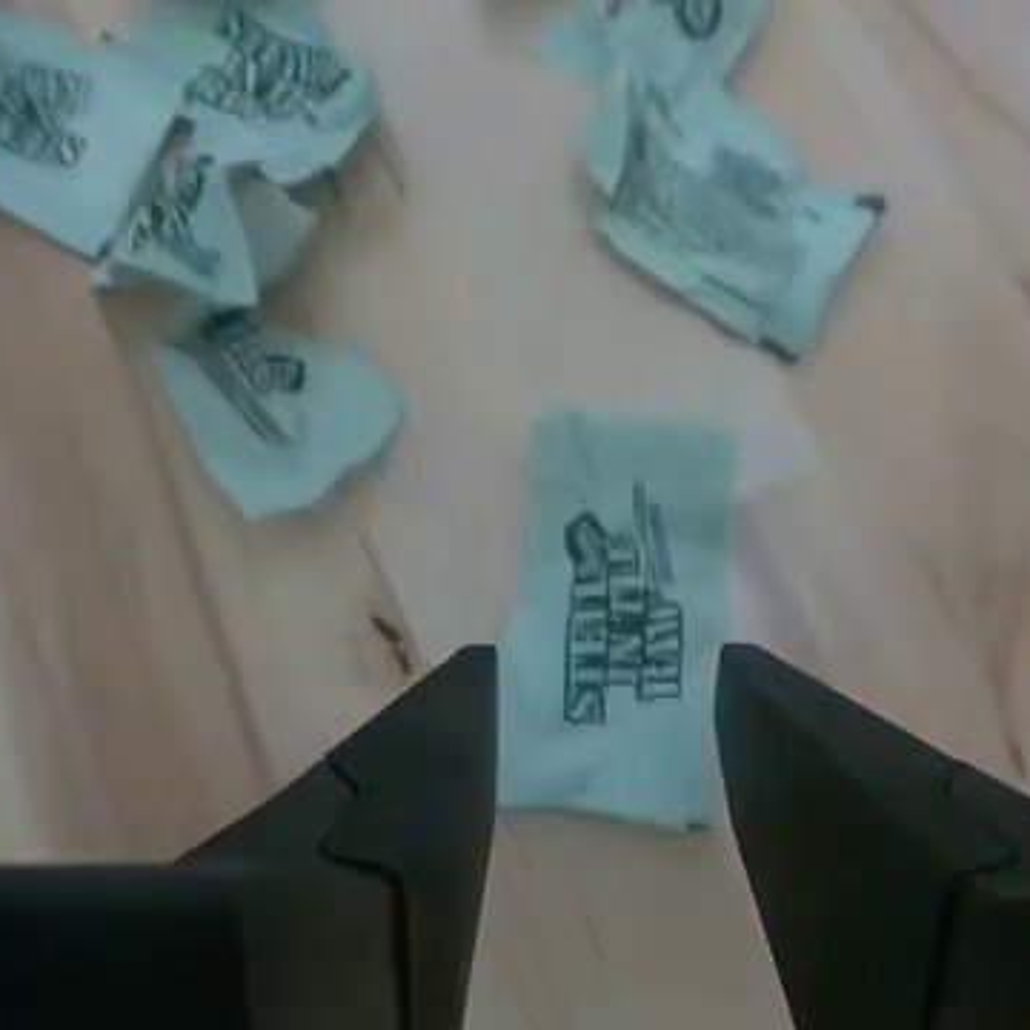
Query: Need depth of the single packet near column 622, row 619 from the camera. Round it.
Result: 0.14m
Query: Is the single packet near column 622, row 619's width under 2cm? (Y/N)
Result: N
